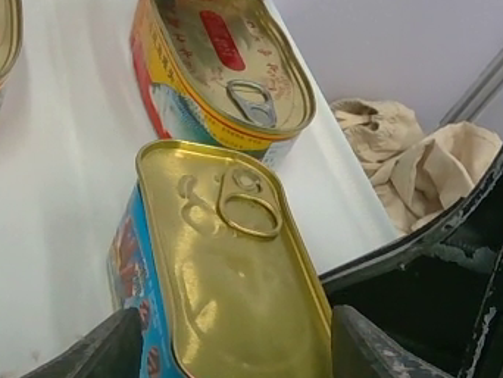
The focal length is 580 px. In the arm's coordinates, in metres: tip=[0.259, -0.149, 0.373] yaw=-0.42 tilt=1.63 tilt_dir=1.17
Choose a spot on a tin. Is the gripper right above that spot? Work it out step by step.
Tin: at (209, 259)
Going straight down, the gripper lands at: (225, 330)
Gap right in the picture ≈ -0.006 m
Gap up in the picture ≈ 0.024 m
Picture right, in the arm's axes = (cos(yaw), sin(yaw)) = (cos(-0.42), sin(-0.42)) = (0.913, -0.408)
Picture up, in the arm's axes = (-sin(yaw), cos(yaw)) = (0.408, 0.913)
Move = gap right · picture right + gap up · picture up = -0.006 · (0.913, -0.408) + 0.024 · (0.408, 0.913) = (0.004, 0.024) m
Goal = tip + move = (0.259, -0.149) + (0.004, 0.024) = (0.263, -0.125) m
Distance to move = √(0.004² + 0.024²) = 0.024 m
Lined up (within 0.02 m)? 0.024 ≥ 0.02, so no
